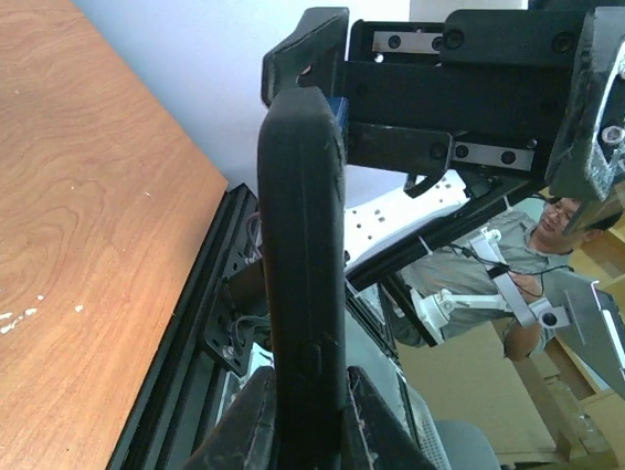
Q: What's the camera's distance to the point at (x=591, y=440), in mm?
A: 3015 millimetres.
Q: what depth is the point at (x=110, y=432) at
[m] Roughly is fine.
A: 0.31 metres.
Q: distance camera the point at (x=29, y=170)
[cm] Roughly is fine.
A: 37 centimetres.
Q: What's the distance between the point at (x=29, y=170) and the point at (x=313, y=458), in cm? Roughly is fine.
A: 40 centimetres.
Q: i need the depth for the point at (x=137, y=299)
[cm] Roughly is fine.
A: 41 centimetres.
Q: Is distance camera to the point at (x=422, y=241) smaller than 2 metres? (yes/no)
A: Yes.
